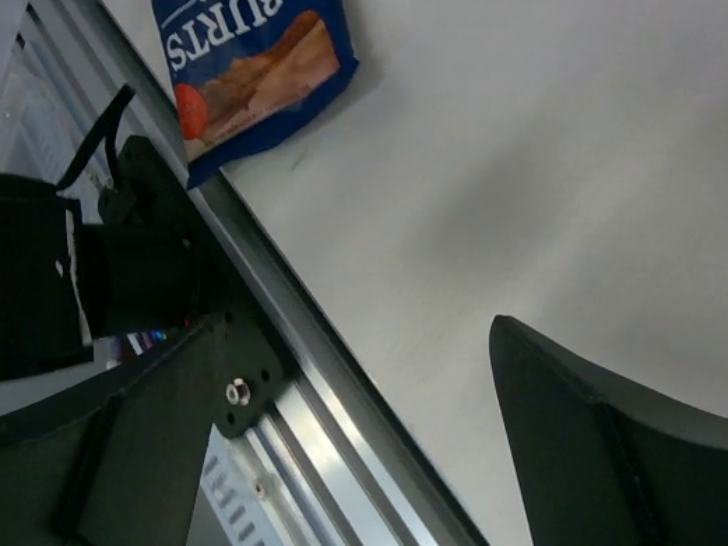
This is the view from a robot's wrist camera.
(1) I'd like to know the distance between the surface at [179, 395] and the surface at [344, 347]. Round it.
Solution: about 17 cm
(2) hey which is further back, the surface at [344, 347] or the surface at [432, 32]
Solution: the surface at [344, 347]
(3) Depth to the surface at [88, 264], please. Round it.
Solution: about 26 cm
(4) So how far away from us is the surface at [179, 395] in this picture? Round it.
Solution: about 11 cm
